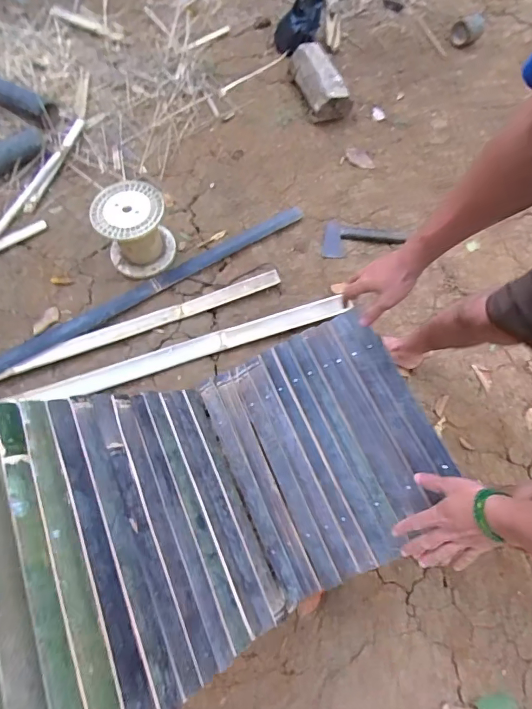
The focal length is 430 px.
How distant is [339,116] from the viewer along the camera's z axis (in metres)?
1.539

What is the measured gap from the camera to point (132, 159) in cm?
148.6

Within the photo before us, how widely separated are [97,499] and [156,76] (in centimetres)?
160.1

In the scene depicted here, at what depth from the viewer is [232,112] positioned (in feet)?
5.111

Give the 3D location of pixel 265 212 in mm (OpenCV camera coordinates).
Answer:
(-2, -480, 1401)

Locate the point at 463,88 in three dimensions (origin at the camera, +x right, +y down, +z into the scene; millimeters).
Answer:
(766, -1036, 1589)

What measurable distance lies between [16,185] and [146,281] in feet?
2.130

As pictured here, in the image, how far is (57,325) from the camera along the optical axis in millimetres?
1206

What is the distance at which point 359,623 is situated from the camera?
3.303ft

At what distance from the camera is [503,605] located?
105.3 cm

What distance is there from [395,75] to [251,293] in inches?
45.43

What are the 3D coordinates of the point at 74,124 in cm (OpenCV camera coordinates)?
(-70.1, -84.5, 150.5)

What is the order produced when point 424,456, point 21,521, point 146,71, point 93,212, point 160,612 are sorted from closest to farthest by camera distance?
point 21,521 < point 160,612 < point 424,456 < point 93,212 < point 146,71

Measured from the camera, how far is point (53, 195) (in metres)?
1.400

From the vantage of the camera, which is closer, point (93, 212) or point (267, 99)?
point (93, 212)

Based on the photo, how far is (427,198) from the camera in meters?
1.413

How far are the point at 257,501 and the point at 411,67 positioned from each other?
1756 millimetres

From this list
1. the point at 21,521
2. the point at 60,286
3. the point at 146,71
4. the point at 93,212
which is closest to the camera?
the point at 21,521

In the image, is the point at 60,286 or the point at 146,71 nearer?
the point at 60,286

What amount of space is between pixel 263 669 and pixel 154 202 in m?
1.126

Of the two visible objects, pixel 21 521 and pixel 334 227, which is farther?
pixel 334 227

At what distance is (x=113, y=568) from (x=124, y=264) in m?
0.943

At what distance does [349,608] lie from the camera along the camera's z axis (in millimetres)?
1011
